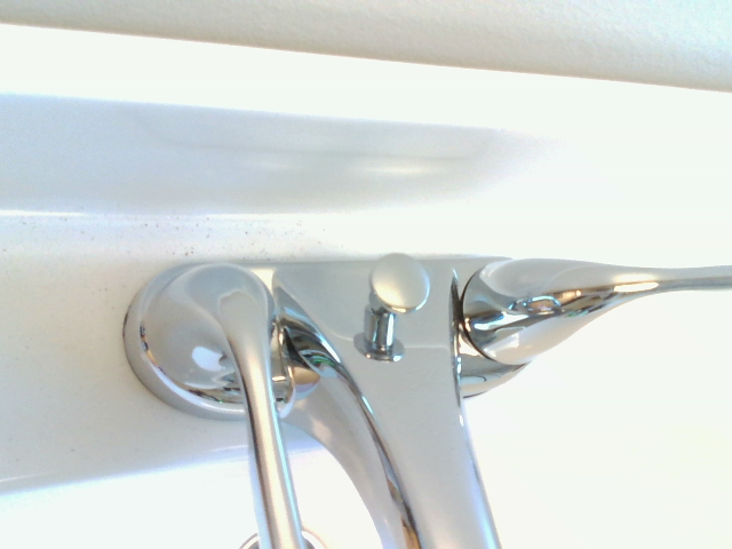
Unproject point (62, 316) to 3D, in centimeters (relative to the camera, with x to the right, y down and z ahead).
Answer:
(-19.1, 3.0, 43.7)

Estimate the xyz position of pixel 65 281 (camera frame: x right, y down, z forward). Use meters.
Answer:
(-0.191, 0.009, 0.442)

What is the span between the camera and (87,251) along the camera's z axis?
1.461ft

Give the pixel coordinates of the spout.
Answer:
[424,459]

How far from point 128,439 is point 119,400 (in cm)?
2.5

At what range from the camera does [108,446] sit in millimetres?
426

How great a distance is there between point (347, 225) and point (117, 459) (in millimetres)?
217

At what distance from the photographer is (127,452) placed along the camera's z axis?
0.428m

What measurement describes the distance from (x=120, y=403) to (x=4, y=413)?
2.54 inches

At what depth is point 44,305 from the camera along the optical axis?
1.428ft

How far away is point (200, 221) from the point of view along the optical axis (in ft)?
1.539

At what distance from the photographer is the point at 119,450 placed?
0.427 metres

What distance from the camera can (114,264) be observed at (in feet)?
1.477

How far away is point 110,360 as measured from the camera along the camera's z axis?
0.439 metres
